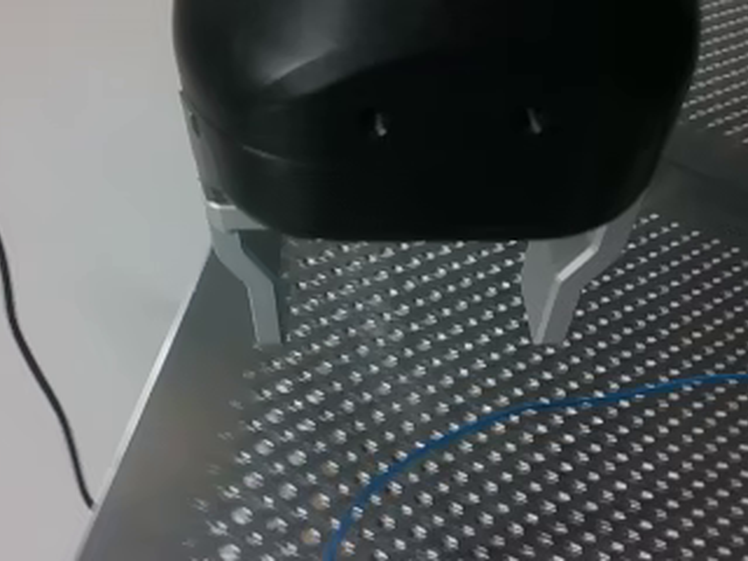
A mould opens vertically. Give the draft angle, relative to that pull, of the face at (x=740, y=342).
90 deg

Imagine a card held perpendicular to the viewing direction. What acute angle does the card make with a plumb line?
55 deg

